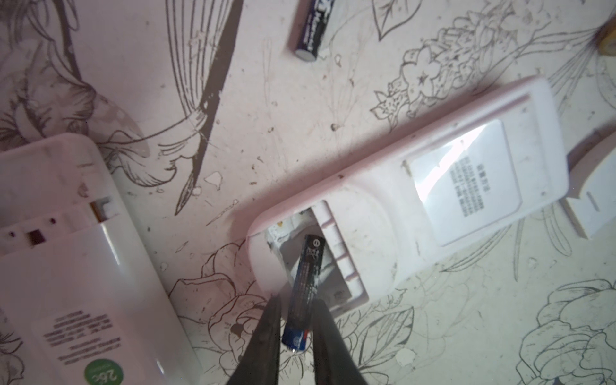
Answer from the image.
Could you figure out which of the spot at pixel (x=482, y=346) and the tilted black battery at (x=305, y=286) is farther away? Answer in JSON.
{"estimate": "spot at pixel (x=482, y=346)"}
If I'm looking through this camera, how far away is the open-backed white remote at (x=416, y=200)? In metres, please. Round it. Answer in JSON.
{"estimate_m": 0.10}
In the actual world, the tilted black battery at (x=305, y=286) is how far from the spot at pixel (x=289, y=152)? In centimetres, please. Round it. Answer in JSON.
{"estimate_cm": 6}
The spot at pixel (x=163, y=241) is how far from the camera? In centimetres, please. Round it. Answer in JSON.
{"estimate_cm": 10}
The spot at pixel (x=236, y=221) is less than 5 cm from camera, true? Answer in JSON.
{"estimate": false}
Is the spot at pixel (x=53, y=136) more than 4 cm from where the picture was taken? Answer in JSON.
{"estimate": true}
